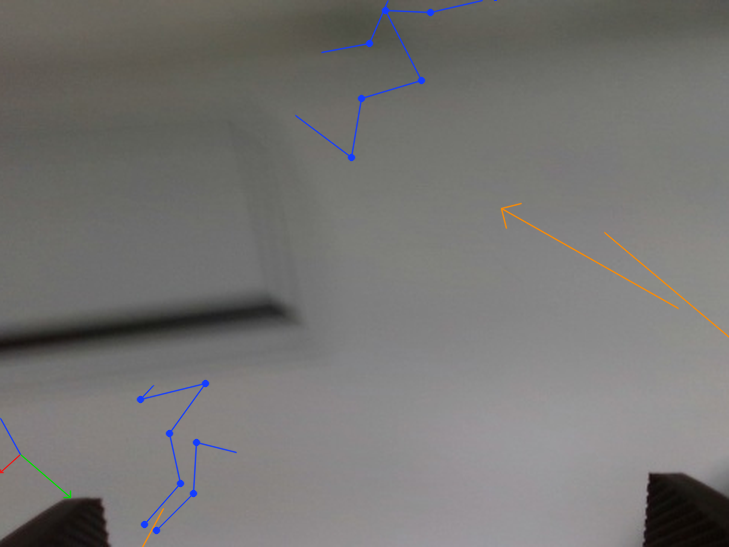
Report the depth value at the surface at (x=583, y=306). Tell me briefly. Somewhere near 346 mm.
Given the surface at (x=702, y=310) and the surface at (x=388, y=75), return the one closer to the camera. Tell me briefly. I'd say the surface at (x=702, y=310).
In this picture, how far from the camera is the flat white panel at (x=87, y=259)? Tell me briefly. 351 mm or so.
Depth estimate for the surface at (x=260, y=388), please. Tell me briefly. About 323 mm.
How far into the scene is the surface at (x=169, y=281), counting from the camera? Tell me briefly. It's roughly 346 mm from the lens.
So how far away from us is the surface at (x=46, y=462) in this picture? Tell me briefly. Looks like 304 mm.
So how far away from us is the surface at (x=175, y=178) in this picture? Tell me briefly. Roughly 370 mm from the viewpoint.
